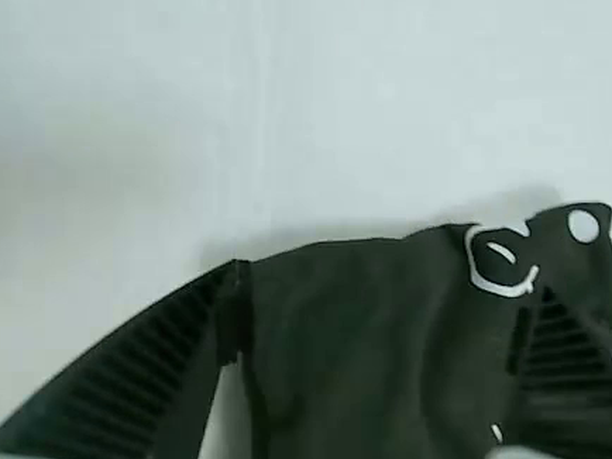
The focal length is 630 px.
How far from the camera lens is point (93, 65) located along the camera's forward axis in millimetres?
228

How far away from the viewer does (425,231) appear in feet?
0.77

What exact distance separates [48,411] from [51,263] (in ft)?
0.47

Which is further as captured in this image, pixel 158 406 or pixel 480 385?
pixel 480 385

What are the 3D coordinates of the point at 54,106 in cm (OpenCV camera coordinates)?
(-9.1, -4.5, 22.5)

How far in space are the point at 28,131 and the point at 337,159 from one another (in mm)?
113

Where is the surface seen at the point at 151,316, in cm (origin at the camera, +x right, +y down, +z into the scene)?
(-2.7, 1.5, 11.1)

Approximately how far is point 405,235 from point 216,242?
7.1 centimetres

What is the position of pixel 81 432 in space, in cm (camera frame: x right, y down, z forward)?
(-3.0, 2.7, 8.7)

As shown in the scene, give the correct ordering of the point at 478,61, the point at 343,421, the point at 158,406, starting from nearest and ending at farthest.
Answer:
the point at 158,406, the point at 343,421, the point at 478,61

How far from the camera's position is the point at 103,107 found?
22.8 centimetres

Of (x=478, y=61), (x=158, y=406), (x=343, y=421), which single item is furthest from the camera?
(x=478, y=61)

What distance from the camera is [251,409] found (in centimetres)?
21.4

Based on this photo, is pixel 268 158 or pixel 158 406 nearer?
pixel 158 406

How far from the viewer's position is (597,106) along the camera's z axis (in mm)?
257

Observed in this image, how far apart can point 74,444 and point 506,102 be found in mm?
215

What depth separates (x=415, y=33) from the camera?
24.8 cm

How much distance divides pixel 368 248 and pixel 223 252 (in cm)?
5.3

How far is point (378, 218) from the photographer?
0.24 meters

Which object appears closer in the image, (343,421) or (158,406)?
(158,406)

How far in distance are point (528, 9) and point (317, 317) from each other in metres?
0.15

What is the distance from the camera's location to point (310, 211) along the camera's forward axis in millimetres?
237

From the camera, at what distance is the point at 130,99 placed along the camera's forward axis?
0.754 feet
